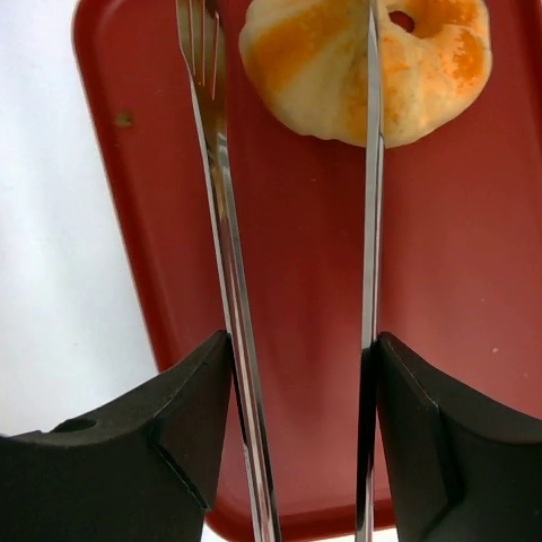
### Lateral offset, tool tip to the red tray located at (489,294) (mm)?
Right: 93 mm.

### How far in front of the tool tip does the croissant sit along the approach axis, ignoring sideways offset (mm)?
99 mm.

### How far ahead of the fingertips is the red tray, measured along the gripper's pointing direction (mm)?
57 mm.

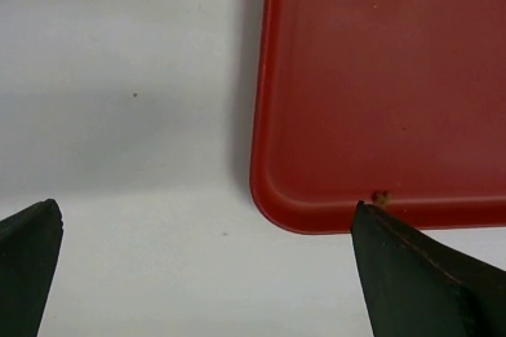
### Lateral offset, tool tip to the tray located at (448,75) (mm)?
Right: 102 mm.

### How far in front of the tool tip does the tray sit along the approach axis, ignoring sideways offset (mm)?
82 mm.

